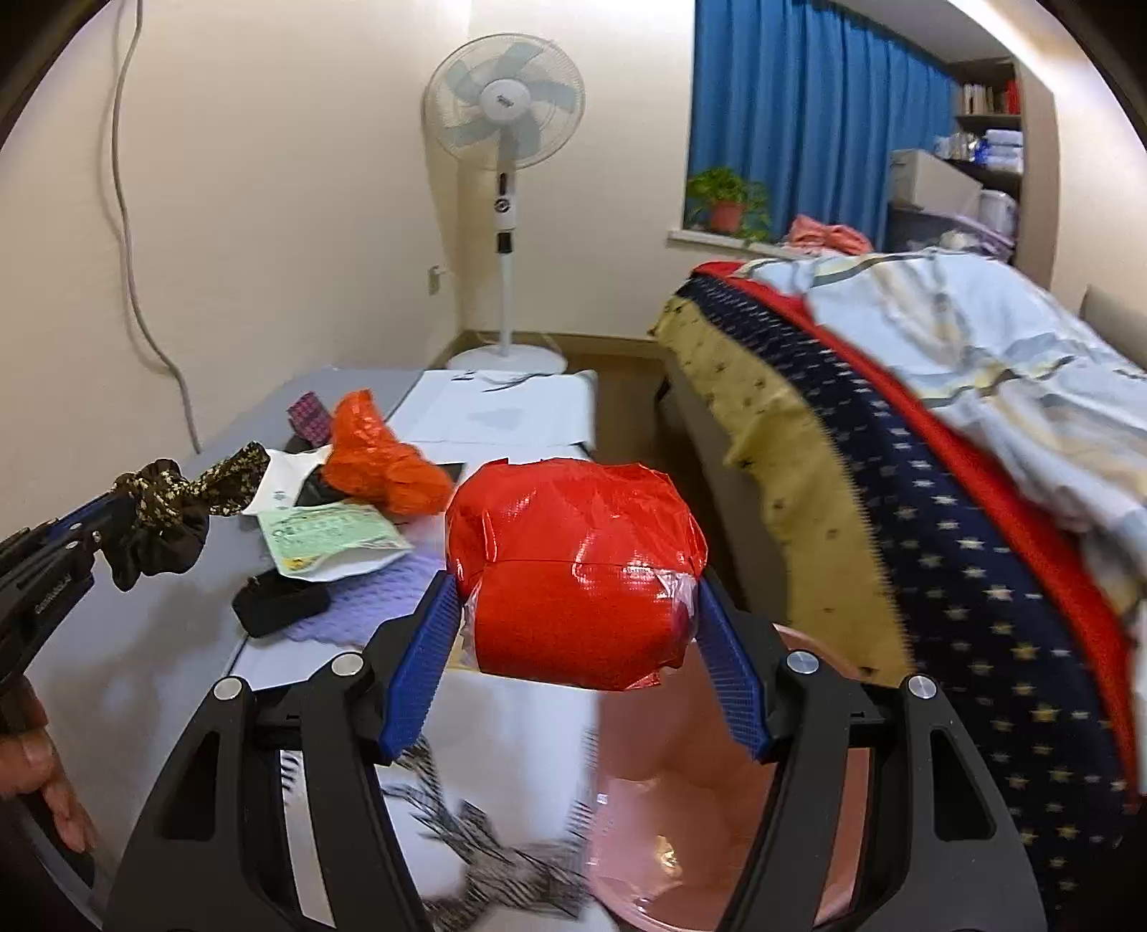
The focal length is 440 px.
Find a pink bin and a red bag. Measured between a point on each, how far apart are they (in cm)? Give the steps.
Pink bin: at (717, 810), depth ≈ 38.8 cm
Red bag: at (573, 573), depth ≈ 10.4 cm
Difference in the image plane ≈ 41.6 cm
Depth difference = 38.8 − 10.4 = 28.4 cm
Total distance = √(difference in the image plane² + depth difference²) = √(41.6² + 28.4²) = 50.4 cm
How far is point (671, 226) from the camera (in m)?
1.342
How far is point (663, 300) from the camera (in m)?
1.498
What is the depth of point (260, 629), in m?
0.221
